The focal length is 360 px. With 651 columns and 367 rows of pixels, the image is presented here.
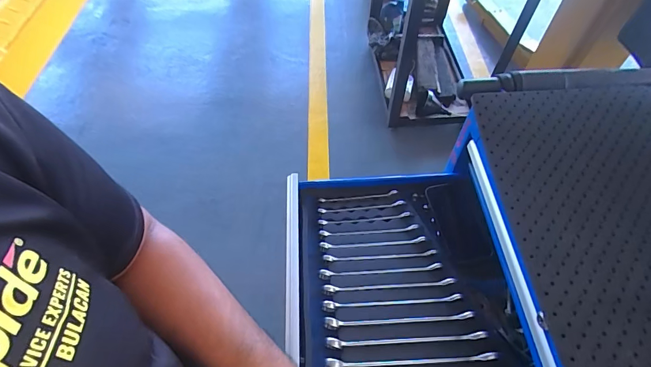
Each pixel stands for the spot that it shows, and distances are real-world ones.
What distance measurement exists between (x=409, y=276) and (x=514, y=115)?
310 millimetres

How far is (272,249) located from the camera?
164.7cm

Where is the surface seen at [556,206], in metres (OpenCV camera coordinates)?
(0.317, 0.032, 0.489)

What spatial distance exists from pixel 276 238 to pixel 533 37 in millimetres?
2076

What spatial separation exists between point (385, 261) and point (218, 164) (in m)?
1.376

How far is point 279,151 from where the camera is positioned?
74.28 inches

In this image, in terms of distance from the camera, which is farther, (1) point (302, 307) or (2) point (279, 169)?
(2) point (279, 169)

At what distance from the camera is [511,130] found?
21.99 inches

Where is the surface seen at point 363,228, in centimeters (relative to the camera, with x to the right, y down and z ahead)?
(6.8, 8.1, 64.4)

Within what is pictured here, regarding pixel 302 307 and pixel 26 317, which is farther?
pixel 302 307

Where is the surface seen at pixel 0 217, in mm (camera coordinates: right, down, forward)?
(-155, 16, 170)

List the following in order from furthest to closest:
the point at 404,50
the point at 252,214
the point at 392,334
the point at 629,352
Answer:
the point at 404,50 → the point at 252,214 → the point at 392,334 → the point at 629,352

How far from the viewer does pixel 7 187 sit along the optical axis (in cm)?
17.5

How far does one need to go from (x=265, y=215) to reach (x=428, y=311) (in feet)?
3.932

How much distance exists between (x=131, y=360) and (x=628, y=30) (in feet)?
5.797

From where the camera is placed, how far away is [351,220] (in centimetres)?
65.3

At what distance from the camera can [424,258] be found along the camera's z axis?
60.8 centimetres

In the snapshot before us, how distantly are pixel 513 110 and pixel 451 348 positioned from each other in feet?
1.260

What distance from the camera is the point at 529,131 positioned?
1.840 feet

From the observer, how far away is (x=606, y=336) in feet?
1.290

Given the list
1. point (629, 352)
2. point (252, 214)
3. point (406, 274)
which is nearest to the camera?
point (629, 352)

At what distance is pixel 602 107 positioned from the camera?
1.926 feet

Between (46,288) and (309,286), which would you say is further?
(309,286)
